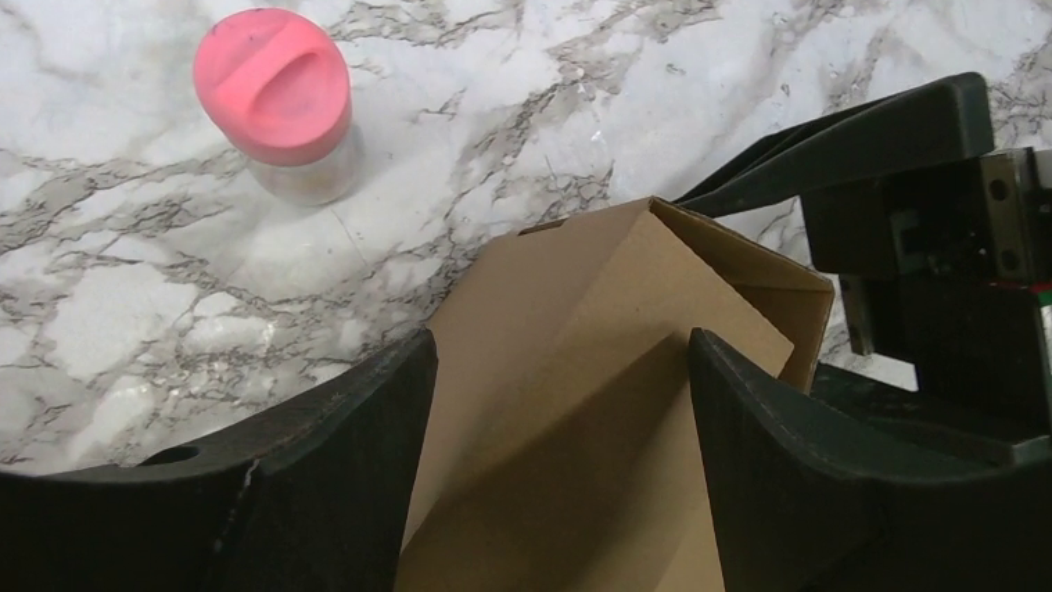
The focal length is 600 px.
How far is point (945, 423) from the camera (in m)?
0.175
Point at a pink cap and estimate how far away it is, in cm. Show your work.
Position in the image: (270, 78)
Edges: (223, 131), (329, 39)
Size in the image = sqrt((329 - 223)**2 + (131 - 39)**2) = 140 px
Real size ~ 4.0 cm
Distance = focal length * real size / size in the image = 600 * 4.0 / 140 = 17.1 cm
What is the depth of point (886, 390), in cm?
20.2
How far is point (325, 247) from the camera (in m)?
0.291
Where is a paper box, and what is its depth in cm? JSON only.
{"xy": [560, 505], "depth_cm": 13.9}
